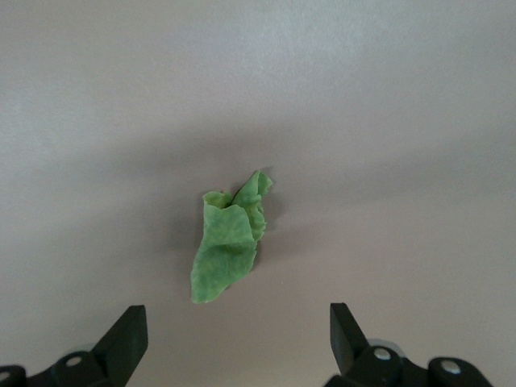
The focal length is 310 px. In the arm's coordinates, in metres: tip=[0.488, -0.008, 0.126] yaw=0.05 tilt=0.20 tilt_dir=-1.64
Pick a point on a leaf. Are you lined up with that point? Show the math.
Leaf: pixel (234, 222)
Spot straight below the gripper: (249, 219)
Gap right in the picture ≈ -0.014 m
Gap up in the picture ≈ -0.002 m
Picture right, in the arm's axes = (cos(yaw), sin(yaw)) = (cos(0.05), sin(0.05)) = (0.999, 0.050)
Picture up, in the arm's axes = (-sin(yaw), cos(yaw)) = (-0.050, 0.999)
Move = gap right × picture right + gap up × picture up = -0.014 × (0.999, 0.050) + (-0.002) × (-0.050, 0.999) = (-0.014, -0.003) m
Target = tip + move = (0.488, -0.008) + (-0.014, -0.003) = (0.474, -0.011) m
Length of the move = √((-0.014)² + (-0.003)²) = 0.014 m
Lined up (within 0.02 m)? 0.014 < 0.02, so yes
